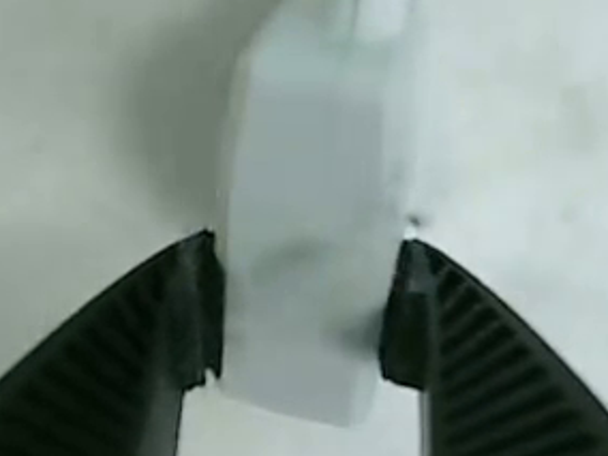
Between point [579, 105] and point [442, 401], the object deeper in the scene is point [579, 105].
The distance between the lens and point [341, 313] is 123 mm.
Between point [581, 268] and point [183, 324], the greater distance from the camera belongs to point [581, 268].
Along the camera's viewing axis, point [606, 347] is 155 mm out.
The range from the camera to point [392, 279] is 122 mm.
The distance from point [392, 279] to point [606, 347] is 51 mm.
